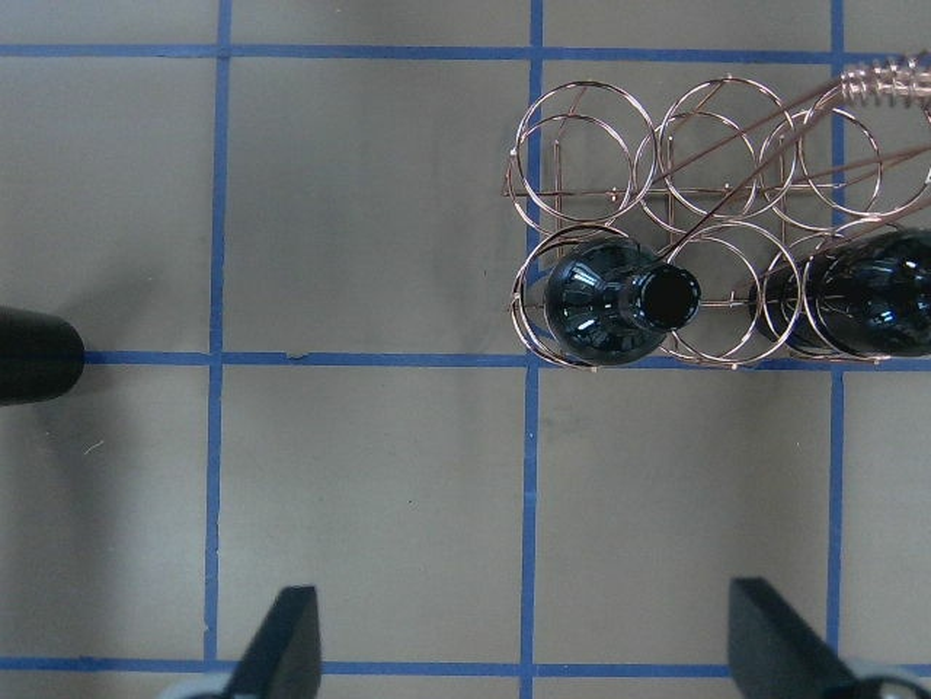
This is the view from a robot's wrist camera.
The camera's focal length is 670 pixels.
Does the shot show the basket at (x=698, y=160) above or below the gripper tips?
The basket at (x=698, y=160) appears above the gripper tips in the shot.
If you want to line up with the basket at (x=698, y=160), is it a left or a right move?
The answer is right.
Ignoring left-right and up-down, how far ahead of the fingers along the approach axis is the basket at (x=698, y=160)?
Something like 38.1 cm.
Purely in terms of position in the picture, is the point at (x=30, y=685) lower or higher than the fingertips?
The point at (x=30, y=685) is lower in the picture.
